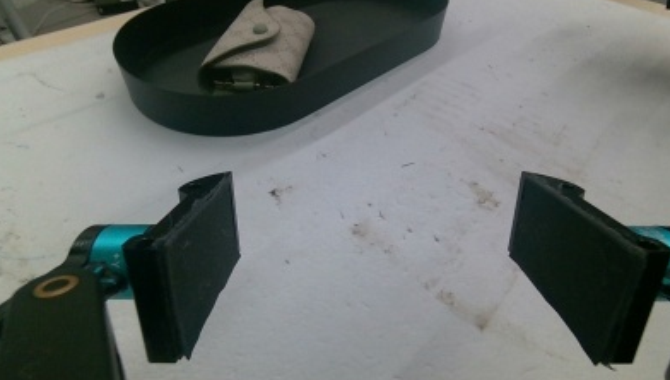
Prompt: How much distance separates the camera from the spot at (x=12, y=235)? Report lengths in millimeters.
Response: It's about 179 mm away.

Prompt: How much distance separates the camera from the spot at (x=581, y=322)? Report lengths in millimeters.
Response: It's about 78 mm away.

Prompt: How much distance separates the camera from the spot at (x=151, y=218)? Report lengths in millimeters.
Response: It's about 189 mm away.

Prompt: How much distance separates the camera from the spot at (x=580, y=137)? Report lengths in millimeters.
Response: It's about 251 mm away.

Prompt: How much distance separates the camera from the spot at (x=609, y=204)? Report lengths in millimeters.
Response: It's about 209 mm away.

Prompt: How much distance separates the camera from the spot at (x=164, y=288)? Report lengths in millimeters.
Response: It's about 71 mm away.

